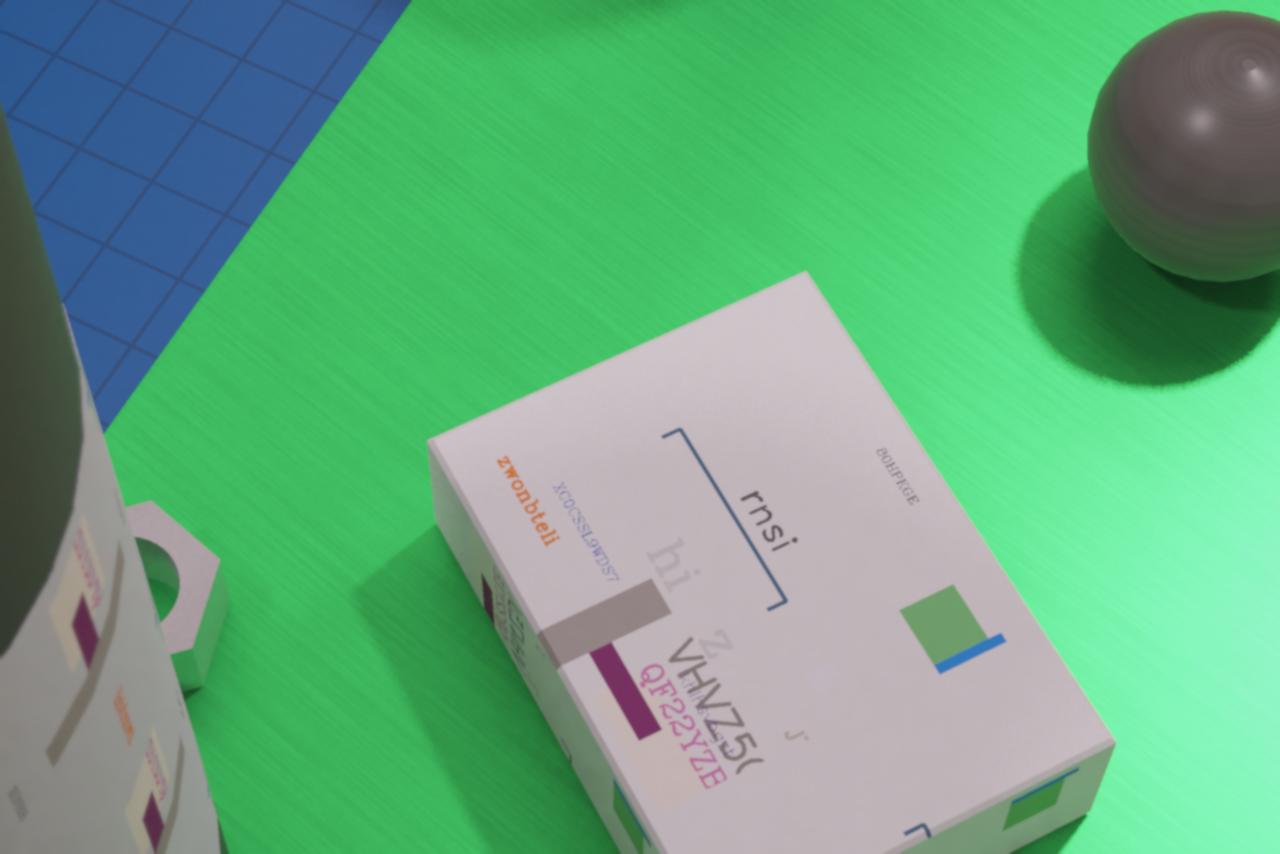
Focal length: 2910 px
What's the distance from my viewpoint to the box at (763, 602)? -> 415 millimeters
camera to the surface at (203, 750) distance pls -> 431 millimeters
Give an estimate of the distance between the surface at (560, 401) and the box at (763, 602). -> 44 millimeters
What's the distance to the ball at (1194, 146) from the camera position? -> 442 millimeters
